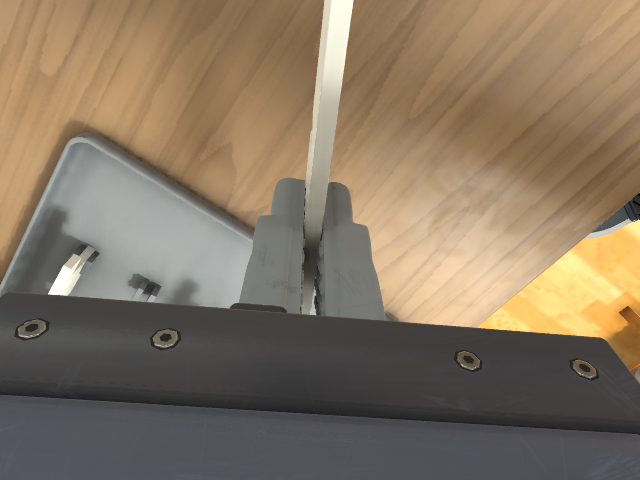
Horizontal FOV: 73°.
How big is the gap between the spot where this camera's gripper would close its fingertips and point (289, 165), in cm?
13.2

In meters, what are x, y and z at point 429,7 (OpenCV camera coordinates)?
(0.062, -0.131, 0.244)

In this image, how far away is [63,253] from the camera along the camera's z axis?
31.8 centimetres

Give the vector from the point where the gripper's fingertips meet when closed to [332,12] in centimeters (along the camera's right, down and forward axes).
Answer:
(0.6, -3.7, -6.7)

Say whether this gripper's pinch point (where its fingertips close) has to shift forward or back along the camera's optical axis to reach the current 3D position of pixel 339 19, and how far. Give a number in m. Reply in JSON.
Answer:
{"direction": "back", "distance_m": 0.066}

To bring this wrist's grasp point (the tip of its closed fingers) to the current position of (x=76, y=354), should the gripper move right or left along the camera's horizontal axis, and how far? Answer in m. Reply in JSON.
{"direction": "left", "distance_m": 0.033}

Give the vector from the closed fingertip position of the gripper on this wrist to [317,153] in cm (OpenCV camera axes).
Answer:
(0.3, -0.9, -4.9)

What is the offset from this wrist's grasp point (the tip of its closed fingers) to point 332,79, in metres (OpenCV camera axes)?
(0.007, -0.025, -0.059)

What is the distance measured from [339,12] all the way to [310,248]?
0.209 ft

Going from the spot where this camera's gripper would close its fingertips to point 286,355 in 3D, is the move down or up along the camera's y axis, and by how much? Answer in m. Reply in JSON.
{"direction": "down", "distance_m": 0.032}

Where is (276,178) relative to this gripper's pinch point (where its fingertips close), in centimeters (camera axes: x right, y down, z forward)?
(-2.6, -2.8, 13.1)

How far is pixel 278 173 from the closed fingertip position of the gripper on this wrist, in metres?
0.135

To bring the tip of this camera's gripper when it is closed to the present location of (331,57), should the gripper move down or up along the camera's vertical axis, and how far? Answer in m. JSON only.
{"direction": "up", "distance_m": 0.029}

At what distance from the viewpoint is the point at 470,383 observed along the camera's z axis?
0.227 feet

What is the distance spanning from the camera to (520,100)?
0.882 feet

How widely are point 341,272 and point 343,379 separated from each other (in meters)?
0.046

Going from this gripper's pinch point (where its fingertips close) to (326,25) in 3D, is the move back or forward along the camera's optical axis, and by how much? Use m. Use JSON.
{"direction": "back", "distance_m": 0.059}

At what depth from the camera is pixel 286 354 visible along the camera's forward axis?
70 millimetres

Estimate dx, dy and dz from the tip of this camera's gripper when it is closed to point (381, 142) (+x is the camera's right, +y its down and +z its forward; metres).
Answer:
(0.044, -0.050, 0.119)

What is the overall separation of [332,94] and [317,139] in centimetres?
1.2
